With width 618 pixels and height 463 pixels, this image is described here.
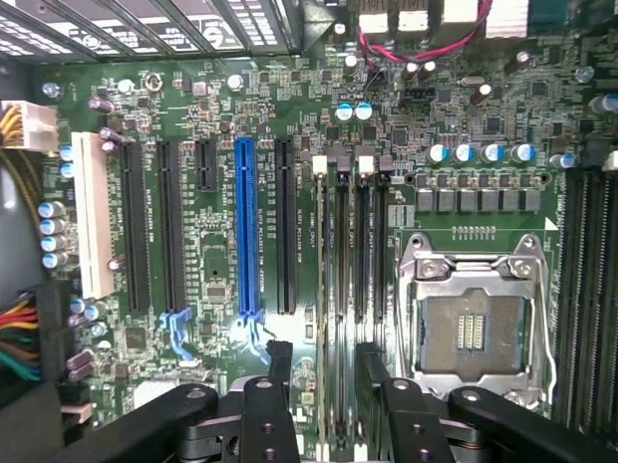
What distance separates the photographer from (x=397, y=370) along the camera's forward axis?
209 mm

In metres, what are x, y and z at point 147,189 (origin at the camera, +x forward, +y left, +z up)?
(0.210, 0.087, 0.022)

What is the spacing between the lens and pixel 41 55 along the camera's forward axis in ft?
0.640

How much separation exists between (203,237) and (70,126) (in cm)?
9.4

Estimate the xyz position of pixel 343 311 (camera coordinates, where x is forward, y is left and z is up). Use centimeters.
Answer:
(20.9, -1.8, -4.2)

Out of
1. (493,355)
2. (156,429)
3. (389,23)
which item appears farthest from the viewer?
(493,355)

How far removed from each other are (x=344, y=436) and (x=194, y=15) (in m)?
0.216

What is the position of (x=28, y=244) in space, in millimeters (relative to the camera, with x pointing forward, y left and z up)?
(211, 153, -7)

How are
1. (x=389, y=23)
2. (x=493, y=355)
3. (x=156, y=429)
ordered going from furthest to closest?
(x=493, y=355), (x=389, y=23), (x=156, y=429)

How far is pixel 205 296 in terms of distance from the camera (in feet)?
0.706

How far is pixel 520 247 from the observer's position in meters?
0.199

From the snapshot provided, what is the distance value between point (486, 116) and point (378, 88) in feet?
0.184

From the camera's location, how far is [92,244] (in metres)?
0.201

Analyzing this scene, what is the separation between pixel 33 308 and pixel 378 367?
0.588ft

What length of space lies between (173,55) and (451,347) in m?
0.208

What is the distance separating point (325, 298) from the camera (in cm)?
20.9

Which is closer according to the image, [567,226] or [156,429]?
[156,429]

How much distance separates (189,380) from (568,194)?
224 millimetres

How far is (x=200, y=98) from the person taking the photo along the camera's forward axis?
0.204 metres

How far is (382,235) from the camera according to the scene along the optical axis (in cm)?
20.3

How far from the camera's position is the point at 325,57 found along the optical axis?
0.648 feet
